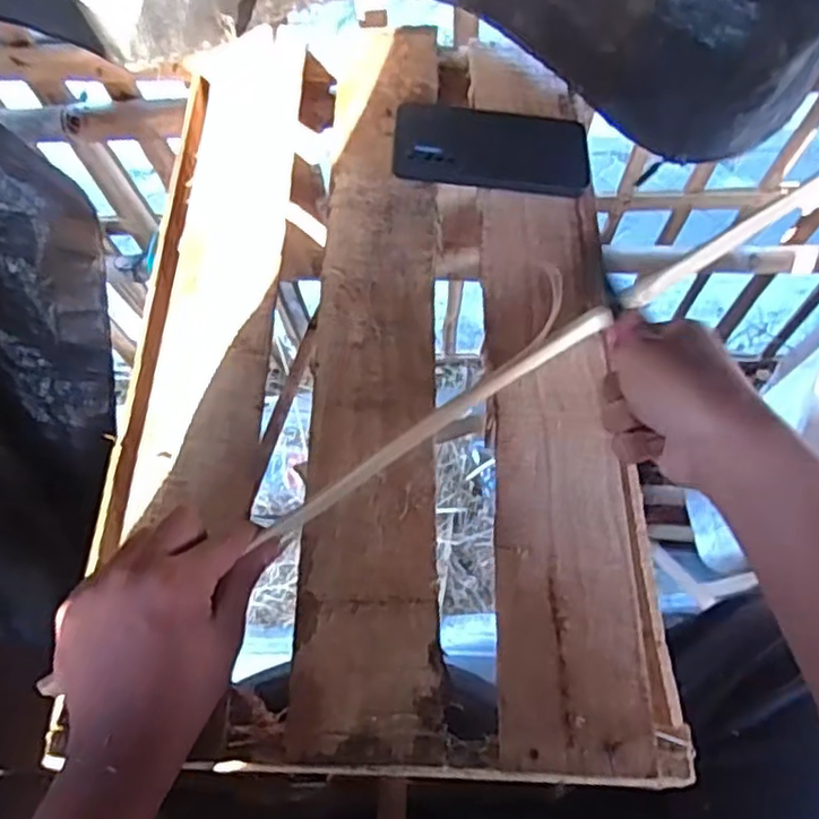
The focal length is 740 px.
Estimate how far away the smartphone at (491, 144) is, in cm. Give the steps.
Edge pixels: (393, 141), (590, 164)
Real size across the line of sight ≈ 16.3 cm
Size in the image = √((590 - 393)² + (164 - 141)²) = 198 px
Depth = focal length × real size / size in the image = 740 × 16.3 / 198 = 60.9 cm
